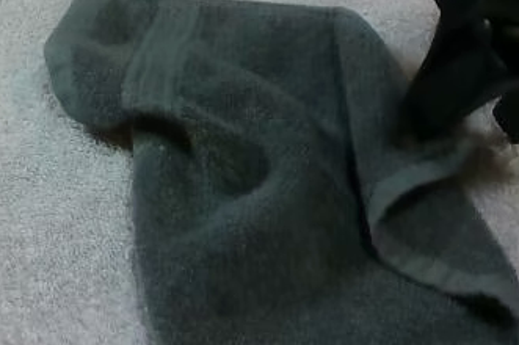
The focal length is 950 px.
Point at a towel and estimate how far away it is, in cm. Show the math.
Pixel: (331, 294)
Opposite edges: (143, 306), (456, 183)
Size in pixels = sqrt((456 - 143)^2 + (306 - 183)^2) = 336 px
Physical size ≈ 15.5 cm
Depth = focal length * physical size / size in pixels = 950 * 15.5 / 336 = 43.8 cm
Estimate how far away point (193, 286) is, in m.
0.412
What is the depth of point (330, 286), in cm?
41.3
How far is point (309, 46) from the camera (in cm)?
49.4
